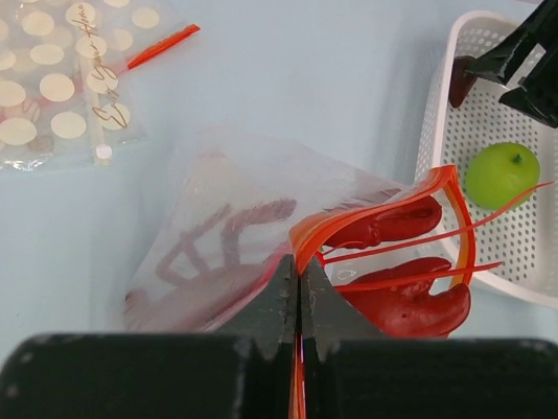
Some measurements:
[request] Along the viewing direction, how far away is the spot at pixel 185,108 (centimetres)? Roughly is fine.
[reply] 45 cm
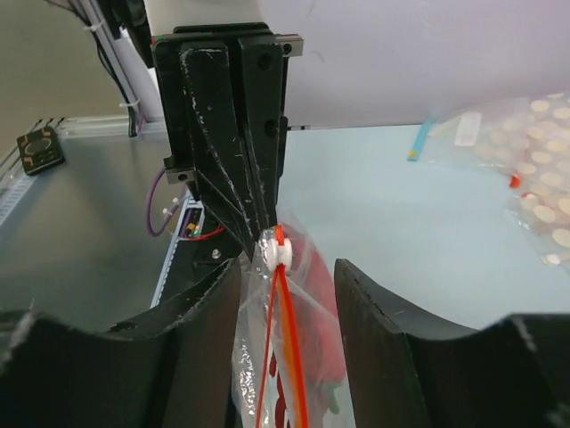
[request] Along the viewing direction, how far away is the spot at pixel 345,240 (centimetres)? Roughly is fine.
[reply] 54 cm
